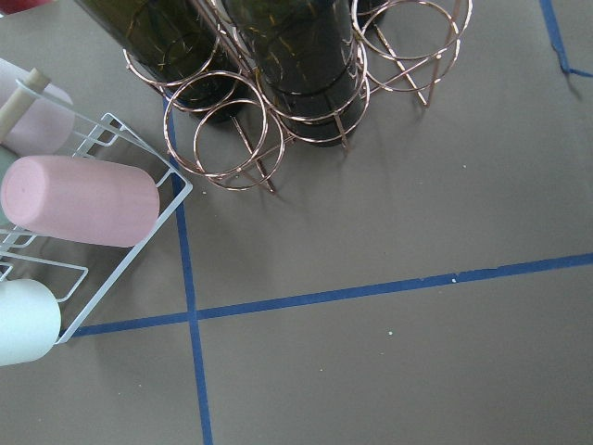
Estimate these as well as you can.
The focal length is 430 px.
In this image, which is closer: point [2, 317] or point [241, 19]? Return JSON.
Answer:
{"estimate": "point [241, 19]"}
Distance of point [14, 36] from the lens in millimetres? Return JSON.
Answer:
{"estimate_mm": 524}
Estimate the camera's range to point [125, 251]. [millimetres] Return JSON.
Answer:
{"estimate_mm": 466}
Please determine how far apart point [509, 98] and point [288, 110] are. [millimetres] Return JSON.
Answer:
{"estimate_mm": 220}
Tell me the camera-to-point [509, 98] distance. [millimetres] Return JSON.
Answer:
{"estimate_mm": 411}
